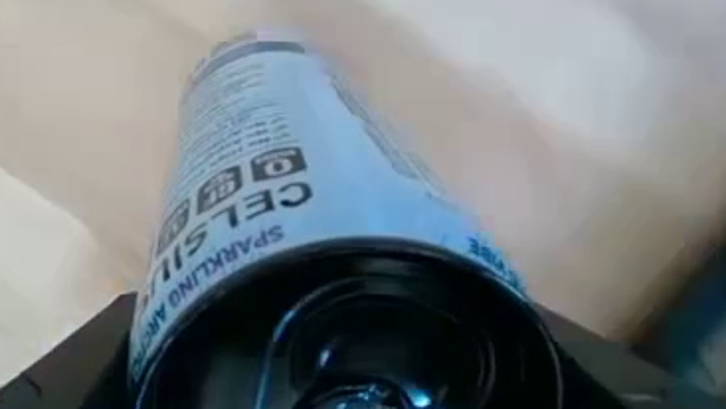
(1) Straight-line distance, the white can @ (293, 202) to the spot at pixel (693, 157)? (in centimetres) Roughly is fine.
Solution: 22cm
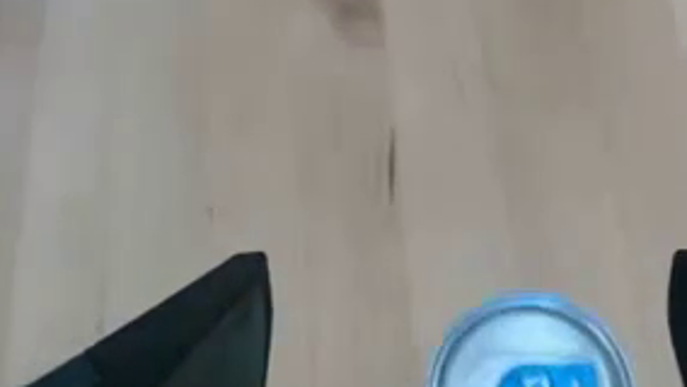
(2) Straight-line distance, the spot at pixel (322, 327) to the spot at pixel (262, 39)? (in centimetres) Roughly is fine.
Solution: 15cm
